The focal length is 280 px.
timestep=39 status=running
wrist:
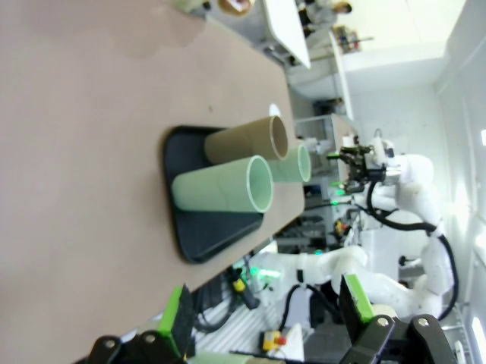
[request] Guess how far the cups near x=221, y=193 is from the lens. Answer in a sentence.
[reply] From where the picture was taken, the cups near x=221, y=193 are about 0.411 metres away.
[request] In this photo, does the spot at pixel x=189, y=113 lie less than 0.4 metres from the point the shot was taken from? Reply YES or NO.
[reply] NO
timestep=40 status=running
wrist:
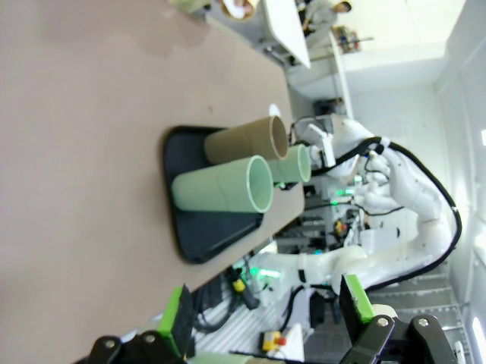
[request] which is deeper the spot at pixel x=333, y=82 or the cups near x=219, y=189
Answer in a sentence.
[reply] Of the spot at pixel x=333, y=82 and the cups near x=219, y=189, the one with the larger depth is the spot at pixel x=333, y=82.
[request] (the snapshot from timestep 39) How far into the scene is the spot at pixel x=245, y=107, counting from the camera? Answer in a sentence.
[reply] Relative to the camera, the spot at pixel x=245, y=107 sits at a depth of 0.748 metres.
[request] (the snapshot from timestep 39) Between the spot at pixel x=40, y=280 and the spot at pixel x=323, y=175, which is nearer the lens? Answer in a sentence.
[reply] Of the two, the spot at pixel x=323, y=175 and the spot at pixel x=40, y=280, the one nearest the camera is the spot at pixel x=40, y=280.
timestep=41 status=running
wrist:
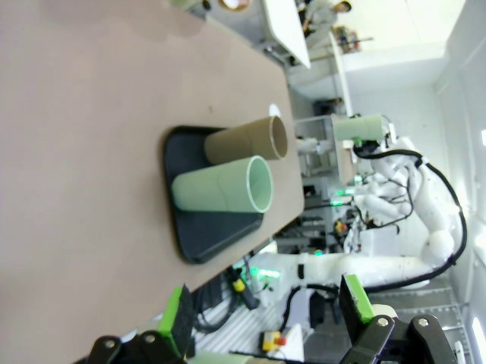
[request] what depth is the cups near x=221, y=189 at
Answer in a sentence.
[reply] The distance from the camera to the cups near x=221, y=189 is 0.407 metres.
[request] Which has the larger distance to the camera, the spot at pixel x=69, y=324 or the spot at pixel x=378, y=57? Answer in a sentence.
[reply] Looking at the spot at pixel x=69, y=324 and the spot at pixel x=378, y=57, the one further back is the spot at pixel x=378, y=57.
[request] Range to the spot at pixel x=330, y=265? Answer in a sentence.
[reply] The spot at pixel x=330, y=265 has a depth from the camera of 0.901 metres.
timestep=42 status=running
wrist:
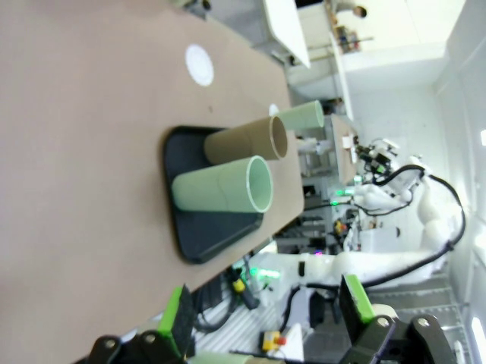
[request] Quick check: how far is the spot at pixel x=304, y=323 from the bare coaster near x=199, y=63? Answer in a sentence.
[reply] The distance of the spot at pixel x=304, y=323 from the bare coaster near x=199, y=63 is about 2.407 metres.
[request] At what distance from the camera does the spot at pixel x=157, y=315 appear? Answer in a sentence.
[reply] In this image, the depth of the spot at pixel x=157, y=315 is roughly 0.412 metres.
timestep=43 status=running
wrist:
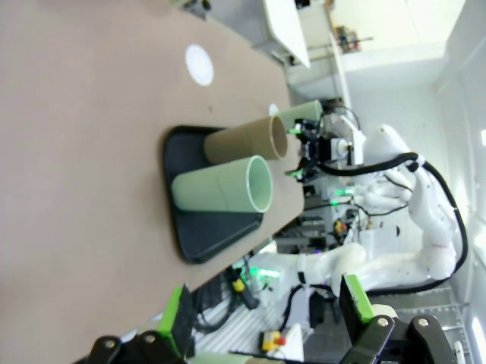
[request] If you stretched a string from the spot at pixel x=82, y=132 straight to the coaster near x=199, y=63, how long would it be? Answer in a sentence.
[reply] Measured point to point, the spot at pixel x=82, y=132 and the coaster near x=199, y=63 are 0.341 metres apart.
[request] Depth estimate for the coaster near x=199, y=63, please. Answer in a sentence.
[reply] The depth at the coaster near x=199, y=63 is 0.577 metres.
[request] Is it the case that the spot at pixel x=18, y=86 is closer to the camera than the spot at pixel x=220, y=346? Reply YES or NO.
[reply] YES
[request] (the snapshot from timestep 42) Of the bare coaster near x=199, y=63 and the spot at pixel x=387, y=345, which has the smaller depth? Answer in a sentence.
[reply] In the depth comparison of the bare coaster near x=199, y=63 and the spot at pixel x=387, y=345, the closer one is the spot at pixel x=387, y=345.
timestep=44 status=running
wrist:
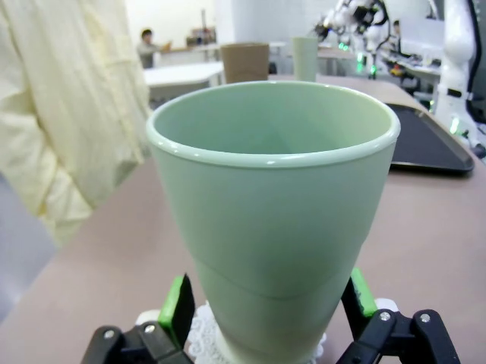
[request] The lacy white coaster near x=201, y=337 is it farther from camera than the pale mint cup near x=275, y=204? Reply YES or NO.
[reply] YES
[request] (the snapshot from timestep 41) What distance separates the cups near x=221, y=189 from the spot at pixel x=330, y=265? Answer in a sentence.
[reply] The distance separating the cups near x=221, y=189 and the spot at pixel x=330, y=265 is roughly 0.654 metres.
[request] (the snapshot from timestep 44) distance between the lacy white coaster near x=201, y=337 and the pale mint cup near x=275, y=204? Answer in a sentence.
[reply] The straight-line distance between the lacy white coaster near x=201, y=337 and the pale mint cup near x=275, y=204 is 0.158 metres.
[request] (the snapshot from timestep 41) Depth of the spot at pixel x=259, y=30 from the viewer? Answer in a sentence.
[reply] The spot at pixel x=259, y=30 has a depth from the camera of 2.793 metres.
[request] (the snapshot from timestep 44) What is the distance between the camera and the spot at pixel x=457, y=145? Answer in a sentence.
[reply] The spot at pixel x=457, y=145 lies at roughly 0.398 metres from the camera.
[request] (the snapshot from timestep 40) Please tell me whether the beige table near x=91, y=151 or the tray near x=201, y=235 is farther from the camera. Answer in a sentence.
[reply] Measured from the camera, the farther of the beige table near x=91, y=151 and the tray near x=201, y=235 is the tray.
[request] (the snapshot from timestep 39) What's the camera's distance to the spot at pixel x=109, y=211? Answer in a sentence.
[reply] The spot at pixel x=109, y=211 sits 0.362 metres from the camera.
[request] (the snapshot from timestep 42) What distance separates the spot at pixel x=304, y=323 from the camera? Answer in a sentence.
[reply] Along the camera's viewing axis, the spot at pixel x=304, y=323 is 2.302 metres out.
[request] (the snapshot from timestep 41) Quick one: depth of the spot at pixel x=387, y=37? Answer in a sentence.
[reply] The spot at pixel x=387, y=37 is at a depth of 3.150 metres.
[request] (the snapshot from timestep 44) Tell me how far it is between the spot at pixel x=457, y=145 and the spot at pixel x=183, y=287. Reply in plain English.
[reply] Straight-line distance, the spot at pixel x=457, y=145 to the spot at pixel x=183, y=287: 0.517 metres.
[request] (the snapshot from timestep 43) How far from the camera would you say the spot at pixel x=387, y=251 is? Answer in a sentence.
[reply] Looking through the camera, the spot at pixel x=387, y=251 is about 2.239 metres away.
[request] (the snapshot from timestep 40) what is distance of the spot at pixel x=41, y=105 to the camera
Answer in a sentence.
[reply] The spot at pixel x=41, y=105 lies at roughly 0.273 metres from the camera.
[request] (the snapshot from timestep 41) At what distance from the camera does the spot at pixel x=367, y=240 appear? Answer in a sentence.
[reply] Along the camera's viewing axis, the spot at pixel x=367, y=240 is 2.339 metres out.
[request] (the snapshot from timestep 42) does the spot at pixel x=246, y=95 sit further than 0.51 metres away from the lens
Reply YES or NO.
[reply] YES
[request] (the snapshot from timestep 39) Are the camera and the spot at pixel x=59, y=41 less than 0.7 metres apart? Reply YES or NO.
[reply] YES
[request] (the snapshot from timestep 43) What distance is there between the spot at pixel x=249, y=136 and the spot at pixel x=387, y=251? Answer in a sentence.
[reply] Going straight from the spot at pixel x=249, y=136 to the spot at pixel x=387, y=251 covers 2.264 metres.
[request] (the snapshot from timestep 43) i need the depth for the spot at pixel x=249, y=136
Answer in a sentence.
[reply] The spot at pixel x=249, y=136 is at a depth of 0.506 metres.
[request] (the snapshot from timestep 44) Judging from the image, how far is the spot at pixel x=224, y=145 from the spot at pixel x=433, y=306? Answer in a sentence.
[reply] Measured in 3D, the distance from the spot at pixel x=224, y=145 to the spot at pixel x=433, y=306 is 0.208 metres.
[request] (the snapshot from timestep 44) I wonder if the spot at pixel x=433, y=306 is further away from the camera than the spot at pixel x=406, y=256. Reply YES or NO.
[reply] NO
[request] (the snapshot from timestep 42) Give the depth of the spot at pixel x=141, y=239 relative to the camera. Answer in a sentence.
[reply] The spot at pixel x=141, y=239 sits 0.408 metres from the camera.
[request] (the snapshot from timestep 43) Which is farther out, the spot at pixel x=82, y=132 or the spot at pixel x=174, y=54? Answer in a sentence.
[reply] Ranking the spot at pixel x=82, y=132 and the spot at pixel x=174, y=54 by depth, the farther comes out as the spot at pixel x=174, y=54.
